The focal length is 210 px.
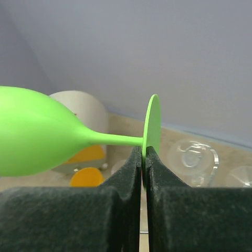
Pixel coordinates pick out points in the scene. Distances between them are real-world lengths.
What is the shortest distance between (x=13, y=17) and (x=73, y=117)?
0.842 m

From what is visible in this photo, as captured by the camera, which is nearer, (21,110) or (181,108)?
(21,110)

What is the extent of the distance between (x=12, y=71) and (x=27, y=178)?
1.390 ft

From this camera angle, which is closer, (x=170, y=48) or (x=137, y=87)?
(x=170, y=48)

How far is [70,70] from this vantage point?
0.880 metres

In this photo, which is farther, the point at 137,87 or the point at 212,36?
the point at 137,87

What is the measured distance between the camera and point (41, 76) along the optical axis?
37.92 inches

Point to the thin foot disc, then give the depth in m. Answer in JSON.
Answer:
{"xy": [153, 123], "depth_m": 0.164}

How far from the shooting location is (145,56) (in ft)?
2.031

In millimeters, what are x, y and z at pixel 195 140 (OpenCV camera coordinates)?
(251, 52, 722)

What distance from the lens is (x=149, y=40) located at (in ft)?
1.874

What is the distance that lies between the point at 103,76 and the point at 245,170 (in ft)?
1.940

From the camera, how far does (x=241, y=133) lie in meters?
0.630

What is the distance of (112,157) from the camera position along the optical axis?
0.776 metres

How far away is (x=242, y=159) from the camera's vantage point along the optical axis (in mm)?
627

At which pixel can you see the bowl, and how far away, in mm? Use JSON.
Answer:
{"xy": [21, 139], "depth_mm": 155}

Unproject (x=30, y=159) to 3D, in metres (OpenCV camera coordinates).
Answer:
(-0.072, 0.025, 0.161)

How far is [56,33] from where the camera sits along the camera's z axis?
753 millimetres

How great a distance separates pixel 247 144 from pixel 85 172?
1.710ft
